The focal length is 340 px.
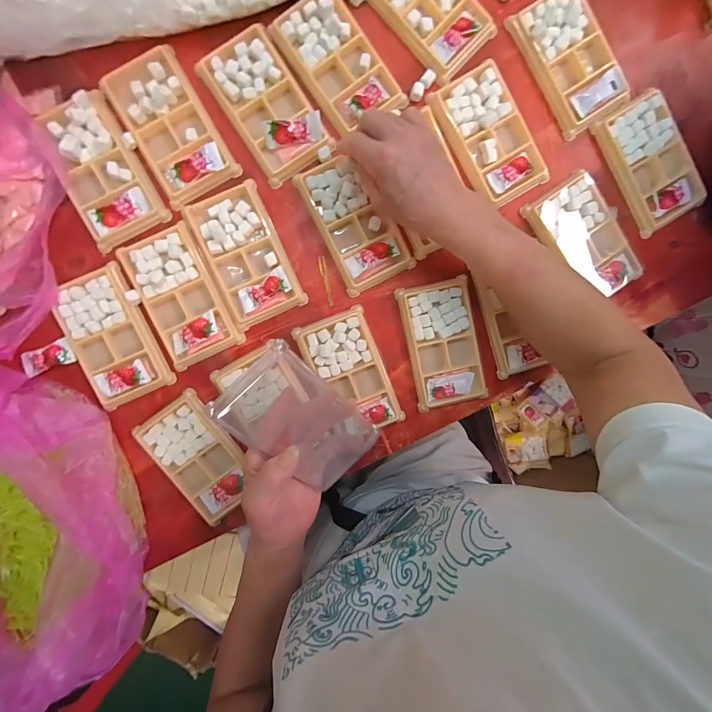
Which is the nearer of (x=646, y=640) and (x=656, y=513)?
(x=646, y=640)

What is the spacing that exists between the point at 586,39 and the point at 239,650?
0.703 metres

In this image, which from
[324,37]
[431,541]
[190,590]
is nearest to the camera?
[431,541]

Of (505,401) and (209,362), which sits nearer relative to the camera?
(209,362)

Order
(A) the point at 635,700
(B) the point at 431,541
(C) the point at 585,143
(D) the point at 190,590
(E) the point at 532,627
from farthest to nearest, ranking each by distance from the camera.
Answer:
(D) the point at 190,590
(C) the point at 585,143
(B) the point at 431,541
(E) the point at 532,627
(A) the point at 635,700

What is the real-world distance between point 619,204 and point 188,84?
48.0 centimetres

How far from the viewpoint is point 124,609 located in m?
0.357

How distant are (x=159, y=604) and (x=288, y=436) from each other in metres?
0.876

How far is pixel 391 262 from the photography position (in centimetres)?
36.4

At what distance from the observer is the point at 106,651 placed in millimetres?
357

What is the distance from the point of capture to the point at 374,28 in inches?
14.03

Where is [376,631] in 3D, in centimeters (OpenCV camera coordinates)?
(1.4, 18.9, 23.2)

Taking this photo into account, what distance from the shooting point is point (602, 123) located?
1.191ft

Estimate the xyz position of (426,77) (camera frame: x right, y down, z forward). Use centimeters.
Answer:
(7.3, -28.7, 34.9)

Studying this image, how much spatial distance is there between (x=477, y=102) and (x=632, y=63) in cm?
19.3

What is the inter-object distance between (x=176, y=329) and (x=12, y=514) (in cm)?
25.1

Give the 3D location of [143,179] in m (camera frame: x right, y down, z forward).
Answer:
(-0.217, -0.181, 0.346)

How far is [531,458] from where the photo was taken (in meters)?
0.819

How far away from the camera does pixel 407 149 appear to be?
27.8cm

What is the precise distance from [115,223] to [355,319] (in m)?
0.266

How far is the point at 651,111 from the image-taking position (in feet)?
1.183

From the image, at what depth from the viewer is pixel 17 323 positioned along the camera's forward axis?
0.335 meters

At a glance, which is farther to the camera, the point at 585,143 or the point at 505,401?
the point at 505,401
